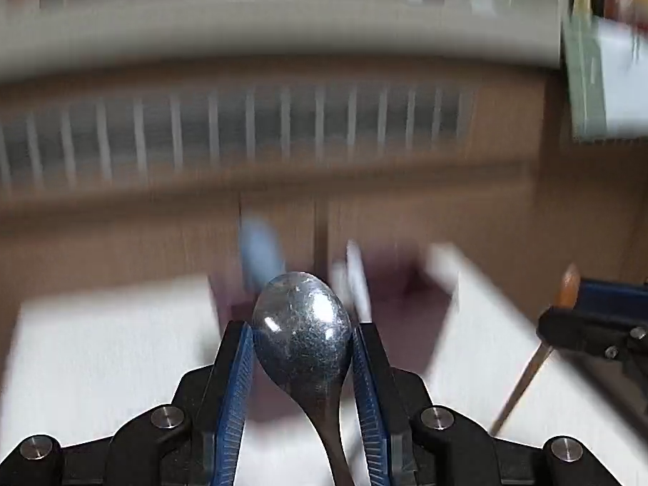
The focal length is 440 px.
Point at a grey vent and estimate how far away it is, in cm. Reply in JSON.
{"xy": [113, 135], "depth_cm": 40.1}
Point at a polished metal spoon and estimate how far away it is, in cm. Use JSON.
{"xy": [303, 332], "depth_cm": 11.9}
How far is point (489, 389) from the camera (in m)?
0.36
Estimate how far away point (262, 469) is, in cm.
29.7
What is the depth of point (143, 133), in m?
0.41
